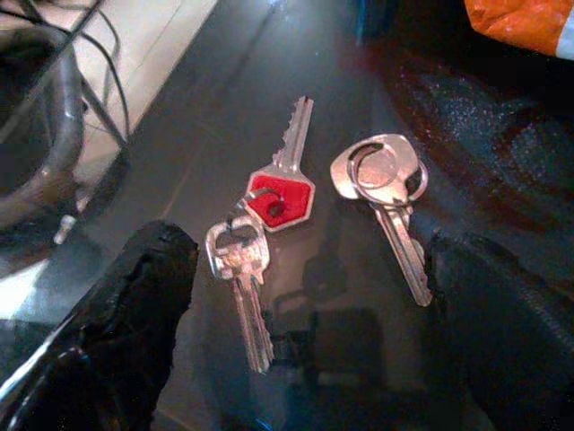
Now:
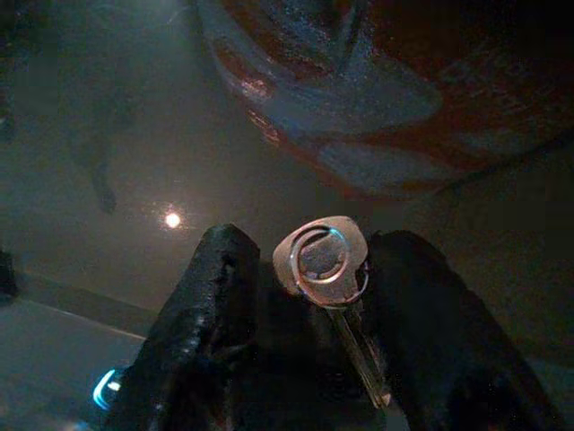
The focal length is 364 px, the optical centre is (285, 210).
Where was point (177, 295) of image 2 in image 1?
on the gripper
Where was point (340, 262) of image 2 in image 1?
moved
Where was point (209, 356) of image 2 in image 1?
on the gripper
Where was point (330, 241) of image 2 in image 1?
moved
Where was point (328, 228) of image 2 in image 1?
moved
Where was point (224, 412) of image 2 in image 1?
on the gripper
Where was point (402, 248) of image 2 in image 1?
on the gripper
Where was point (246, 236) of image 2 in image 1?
on the gripper
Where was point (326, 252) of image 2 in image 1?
moved
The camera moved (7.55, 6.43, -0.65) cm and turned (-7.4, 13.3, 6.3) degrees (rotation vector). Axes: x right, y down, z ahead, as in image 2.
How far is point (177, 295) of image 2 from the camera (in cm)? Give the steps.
Same point in image 1: it moves with the camera, so can't triangulate
Depth by eye ≈ 7.1 cm
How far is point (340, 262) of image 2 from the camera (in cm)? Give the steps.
Same point in image 1: it moved, so can't triangulate
Depth by eye ≈ 9.0 cm
